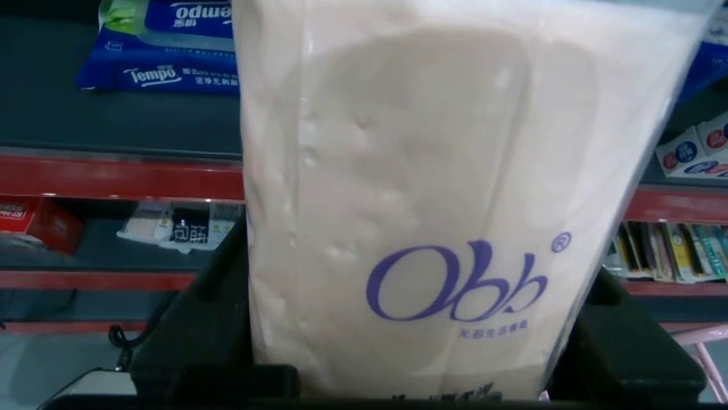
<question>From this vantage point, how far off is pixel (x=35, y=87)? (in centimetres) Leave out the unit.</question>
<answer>31.1</answer>
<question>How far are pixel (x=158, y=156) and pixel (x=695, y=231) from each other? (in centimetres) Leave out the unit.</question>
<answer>107.0</answer>
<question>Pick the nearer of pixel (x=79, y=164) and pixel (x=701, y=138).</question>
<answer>pixel (x=79, y=164)</answer>
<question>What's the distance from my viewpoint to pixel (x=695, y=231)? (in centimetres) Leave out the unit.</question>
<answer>83.4</answer>
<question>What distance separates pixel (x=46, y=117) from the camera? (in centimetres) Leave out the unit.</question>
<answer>30.1</answer>
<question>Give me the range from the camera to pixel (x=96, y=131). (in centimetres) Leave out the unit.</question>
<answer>30.2</answer>
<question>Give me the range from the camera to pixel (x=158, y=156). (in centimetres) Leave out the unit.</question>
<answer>30.1</answer>
